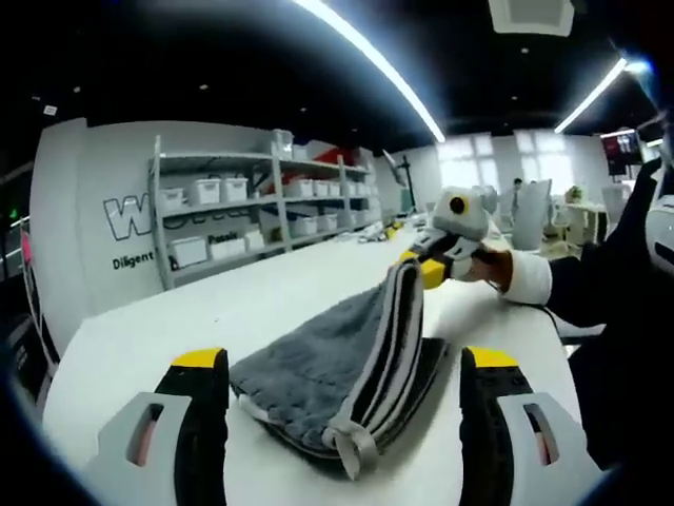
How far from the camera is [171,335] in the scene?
352 millimetres

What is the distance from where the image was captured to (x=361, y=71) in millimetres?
2420

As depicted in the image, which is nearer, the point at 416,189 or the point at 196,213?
the point at 196,213

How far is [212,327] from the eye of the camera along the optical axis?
0.396 meters

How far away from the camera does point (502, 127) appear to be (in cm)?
402.4

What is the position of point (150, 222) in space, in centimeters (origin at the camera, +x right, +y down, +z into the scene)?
(-210.1, -32.8, 176.9)

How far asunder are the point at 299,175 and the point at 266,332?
394.5cm

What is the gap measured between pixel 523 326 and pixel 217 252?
8.487 ft

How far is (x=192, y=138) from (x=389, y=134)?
174.07 inches

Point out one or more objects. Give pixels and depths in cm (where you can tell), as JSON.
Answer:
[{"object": "long white worktable", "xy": [242, 307], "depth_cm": 50.1}, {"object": "metal shelving rack", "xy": [253, 206]}]

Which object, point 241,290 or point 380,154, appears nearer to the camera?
point 241,290

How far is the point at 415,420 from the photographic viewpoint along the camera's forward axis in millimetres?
144

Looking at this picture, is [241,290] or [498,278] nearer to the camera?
[498,278]

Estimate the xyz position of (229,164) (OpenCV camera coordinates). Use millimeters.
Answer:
(-1431, -1120, 2440)

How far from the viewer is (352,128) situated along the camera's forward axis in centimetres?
443.3

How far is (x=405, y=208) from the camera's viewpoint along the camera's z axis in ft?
7.288

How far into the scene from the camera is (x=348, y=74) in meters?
2.493

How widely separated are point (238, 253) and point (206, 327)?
7.403 feet
